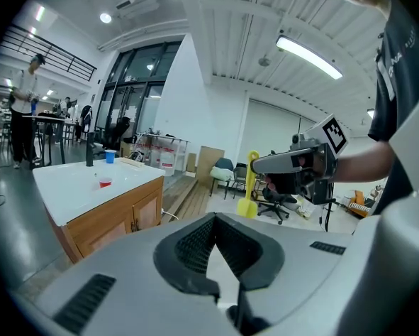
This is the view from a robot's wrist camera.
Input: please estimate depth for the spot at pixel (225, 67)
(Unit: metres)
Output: 1.880 m or so.
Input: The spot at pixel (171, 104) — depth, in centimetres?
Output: Its depth is about 261.0 cm.
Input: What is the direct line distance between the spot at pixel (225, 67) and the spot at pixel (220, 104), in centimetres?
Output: Looks like 94.4 cm.
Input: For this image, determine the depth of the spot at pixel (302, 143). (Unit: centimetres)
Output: Estimated at 16.4 cm.
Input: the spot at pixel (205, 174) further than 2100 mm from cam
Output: yep
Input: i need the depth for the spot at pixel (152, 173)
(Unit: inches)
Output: Around 23.6 in.
